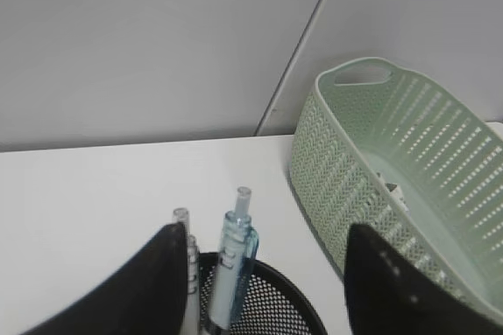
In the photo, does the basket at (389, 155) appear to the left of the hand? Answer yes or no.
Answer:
No
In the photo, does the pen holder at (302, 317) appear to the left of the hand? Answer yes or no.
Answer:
No
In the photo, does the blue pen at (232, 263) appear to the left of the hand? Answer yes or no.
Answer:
Yes
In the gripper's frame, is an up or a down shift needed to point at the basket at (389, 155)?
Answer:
Down
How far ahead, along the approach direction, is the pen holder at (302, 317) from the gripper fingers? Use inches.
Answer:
1.5 inches
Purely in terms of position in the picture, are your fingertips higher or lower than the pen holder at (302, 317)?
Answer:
Higher
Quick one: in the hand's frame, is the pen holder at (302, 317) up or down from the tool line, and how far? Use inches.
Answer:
2.3 inches down
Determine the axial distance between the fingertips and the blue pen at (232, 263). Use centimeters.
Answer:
2.7 centimeters
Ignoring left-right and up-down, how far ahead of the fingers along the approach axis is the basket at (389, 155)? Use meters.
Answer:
0.283 meters
